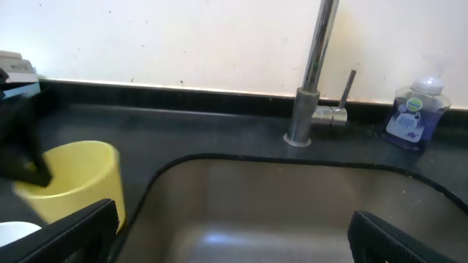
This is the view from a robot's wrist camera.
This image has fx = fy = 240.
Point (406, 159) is 0 millimeters above the countertop.
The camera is 228 millimeters above the countertop.
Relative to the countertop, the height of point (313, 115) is 52 millimeters.
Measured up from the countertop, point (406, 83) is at 83 millimeters.
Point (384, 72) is 101 millimeters above the countertop.
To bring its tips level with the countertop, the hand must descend 147 millimeters.
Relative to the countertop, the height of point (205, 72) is 77 millimeters.
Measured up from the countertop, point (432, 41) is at 164 millimeters.
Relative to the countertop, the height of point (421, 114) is 59 millimeters.
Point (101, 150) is 78 millimeters above the countertop.
